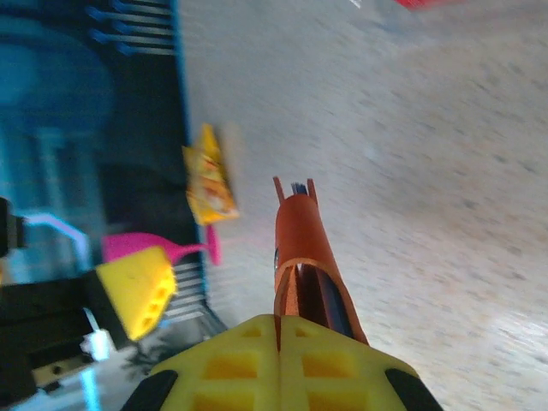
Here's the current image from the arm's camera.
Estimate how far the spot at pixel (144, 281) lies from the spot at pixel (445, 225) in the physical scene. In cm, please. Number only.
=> 18.5
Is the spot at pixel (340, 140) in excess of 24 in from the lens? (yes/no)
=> No
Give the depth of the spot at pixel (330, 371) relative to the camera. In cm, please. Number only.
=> 7.2
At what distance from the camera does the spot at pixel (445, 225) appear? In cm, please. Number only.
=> 17.9
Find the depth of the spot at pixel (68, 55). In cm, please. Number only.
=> 56.7
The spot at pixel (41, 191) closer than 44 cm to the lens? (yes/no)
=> No
